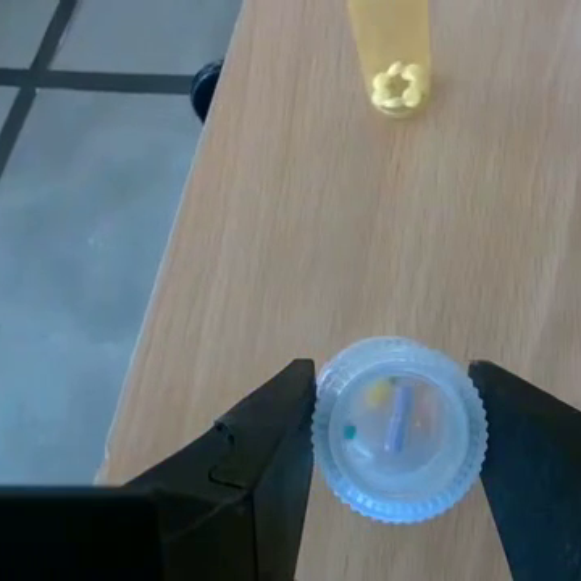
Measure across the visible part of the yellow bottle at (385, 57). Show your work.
Real span ≈ 2.1 cm
Edge pixels: (360, 59), (429, 55)
Apparent span = √((429 - 360)² + (59 - 55)²) = 69 px
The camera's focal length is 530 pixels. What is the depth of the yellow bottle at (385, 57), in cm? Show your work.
Depth = focal length · real span / apparent span = 530 · 2.1 / 69 = 16.1 cm
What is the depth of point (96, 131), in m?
1.515
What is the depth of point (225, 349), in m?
0.162
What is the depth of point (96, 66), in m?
1.593
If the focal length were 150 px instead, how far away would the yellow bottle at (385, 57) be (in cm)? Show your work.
Depth = focal length · real span / apparent span = 150 · 2.1 / 69 = 4.6 cm
